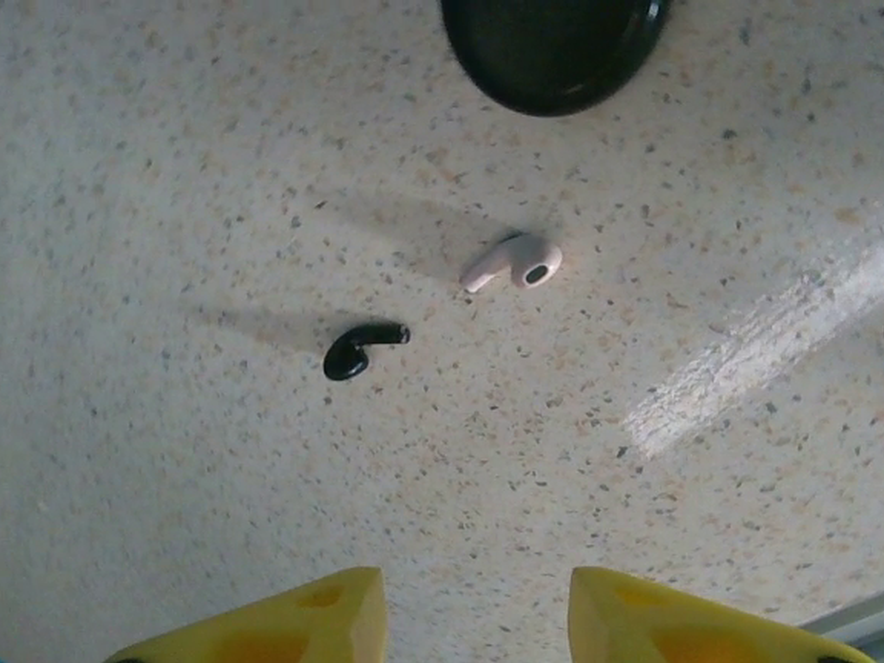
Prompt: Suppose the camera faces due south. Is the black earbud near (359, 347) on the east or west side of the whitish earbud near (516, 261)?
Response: East

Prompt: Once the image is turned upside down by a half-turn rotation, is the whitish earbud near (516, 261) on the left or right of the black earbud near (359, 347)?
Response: Left

